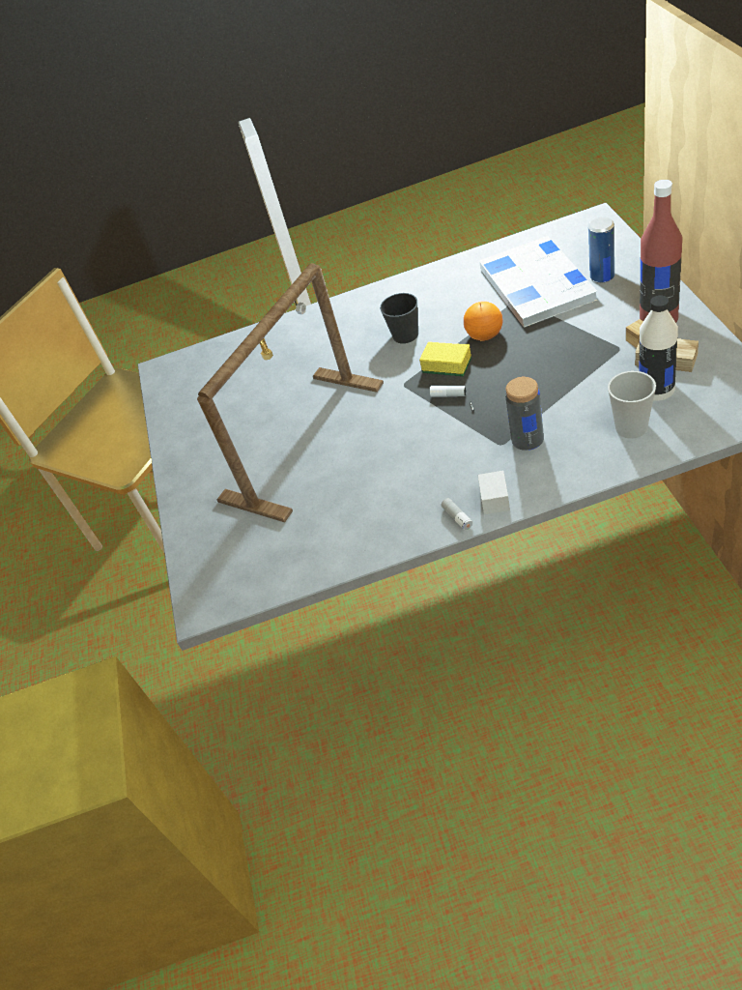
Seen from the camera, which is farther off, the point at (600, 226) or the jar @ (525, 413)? The more distant is the point at (600, 226).
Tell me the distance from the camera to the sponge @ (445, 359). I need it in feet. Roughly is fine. Somewhere near 6 feet.
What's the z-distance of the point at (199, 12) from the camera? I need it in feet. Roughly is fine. Around 11 feet.
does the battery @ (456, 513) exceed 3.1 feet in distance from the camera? yes
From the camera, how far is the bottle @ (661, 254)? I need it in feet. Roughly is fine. Its depth is about 6 feet.
